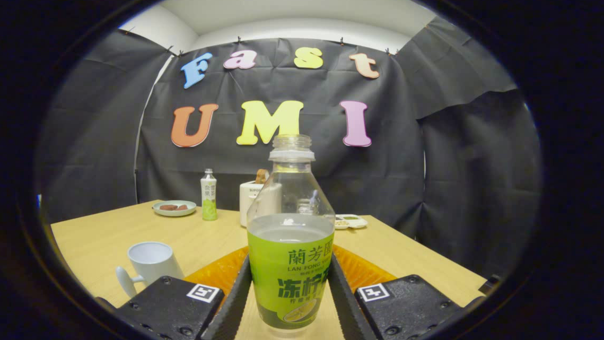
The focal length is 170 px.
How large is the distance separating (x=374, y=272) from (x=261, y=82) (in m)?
1.102

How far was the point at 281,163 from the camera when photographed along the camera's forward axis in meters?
0.115

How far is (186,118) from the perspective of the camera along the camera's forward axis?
0.824 m

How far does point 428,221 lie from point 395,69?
1.193 meters

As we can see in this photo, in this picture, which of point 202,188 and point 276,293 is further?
point 202,188

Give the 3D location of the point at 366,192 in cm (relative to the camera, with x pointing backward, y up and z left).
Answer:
(-85.9, -13.2, -34.3)

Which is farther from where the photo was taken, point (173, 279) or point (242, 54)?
point (242, 54)

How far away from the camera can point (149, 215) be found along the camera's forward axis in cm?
45.2

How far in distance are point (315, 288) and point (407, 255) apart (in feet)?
1.183

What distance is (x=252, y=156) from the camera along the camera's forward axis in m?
0.847

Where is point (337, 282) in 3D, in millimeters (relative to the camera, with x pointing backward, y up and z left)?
(-86, -83, -25)

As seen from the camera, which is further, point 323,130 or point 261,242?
point 323,130

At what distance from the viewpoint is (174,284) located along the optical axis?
1.98 inches

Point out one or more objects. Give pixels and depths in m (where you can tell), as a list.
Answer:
- table (107,238)
- small bottle (208,195): 0.558 m
- white container (247,199)
- plate (174,208)
- dish (350,222): 0.587 m

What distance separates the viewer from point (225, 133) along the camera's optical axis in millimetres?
845

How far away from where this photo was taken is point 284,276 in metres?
0.087

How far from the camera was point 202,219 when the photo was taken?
552 millimetres

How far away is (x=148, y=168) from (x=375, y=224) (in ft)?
4.271
